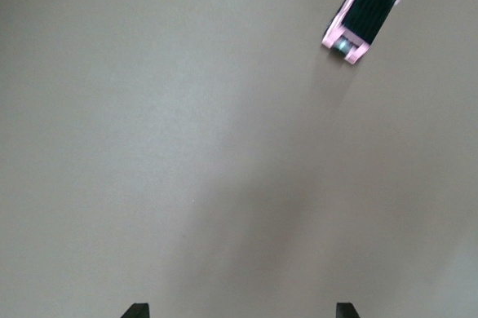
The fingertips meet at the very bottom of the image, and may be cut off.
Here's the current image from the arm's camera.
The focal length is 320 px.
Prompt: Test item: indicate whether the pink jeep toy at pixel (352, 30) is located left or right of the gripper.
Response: right

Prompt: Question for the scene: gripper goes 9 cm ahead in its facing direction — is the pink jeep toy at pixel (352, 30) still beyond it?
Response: Yep

